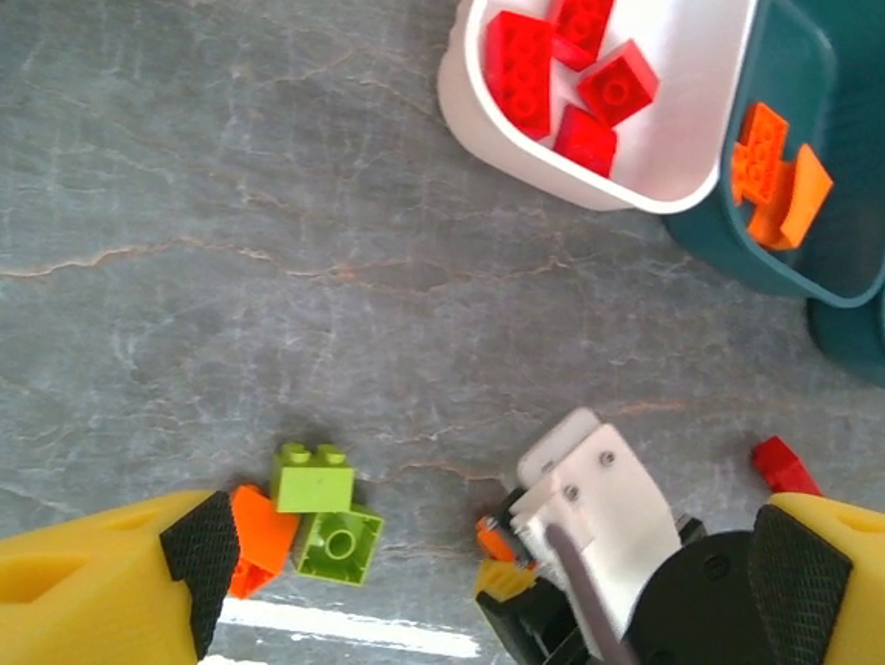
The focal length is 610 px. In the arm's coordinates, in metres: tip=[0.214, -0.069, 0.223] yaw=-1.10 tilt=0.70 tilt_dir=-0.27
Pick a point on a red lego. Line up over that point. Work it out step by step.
Red lego: pixel (784, 465)
Spot straight below the gripper: (274, 392)
Error right in the image: about 0.316 m
Error up in the image: about -0.067 m
Image right, in the arm's axes = (cos(yaw), sin(yaw)) = (cos(-1.10), sin(-1.10)) = (0.454, -0.891)
Image up, in the arm's axes = (-sin(yaw), cos(yaw)) = (0.891, 0.454)
Move = error right * image right + error up * image up = 0.316 * (0.454, -0.891) + (-0.067) * (0.891, 0.454) = (0.084, -0.312) m
New position = tip + move = (0.214, -0.069) + (0.084, -0.312) = (0.298, -0.381) m
Distance to move = sqrt(0.084^2 + (-0.312)^2) = 0.323 m
Lined up to begin with (within 0.02 m)? 0.323 >= 0.02, so no
